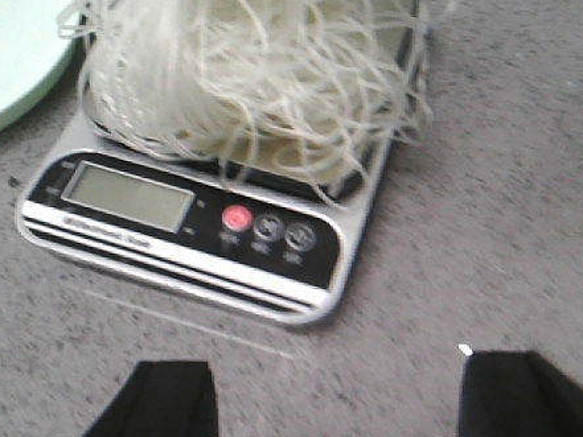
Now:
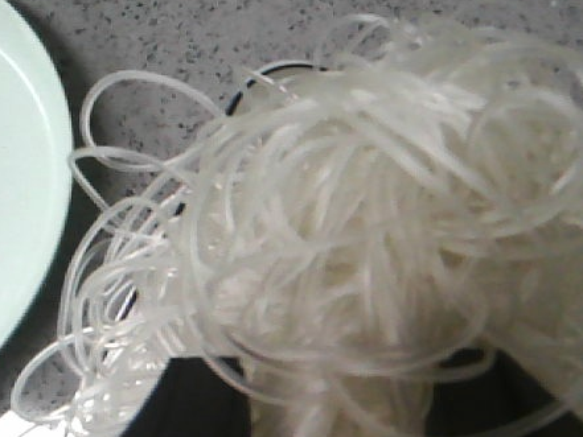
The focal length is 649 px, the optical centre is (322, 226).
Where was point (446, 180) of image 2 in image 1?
out of view
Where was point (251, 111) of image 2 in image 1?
out of view
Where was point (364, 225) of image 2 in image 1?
out of view
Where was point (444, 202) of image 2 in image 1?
out of view
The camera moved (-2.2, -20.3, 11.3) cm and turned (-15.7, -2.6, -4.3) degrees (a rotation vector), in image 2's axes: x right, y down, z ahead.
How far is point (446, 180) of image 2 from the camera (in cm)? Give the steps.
Match in image 1: out of view, so can't triangulate
Estimated depth ≈ 11.4 cm
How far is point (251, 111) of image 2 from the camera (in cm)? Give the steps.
Match in image 1: out of view, so can't triangulate
Estimated depth ≈ 13.8 cm
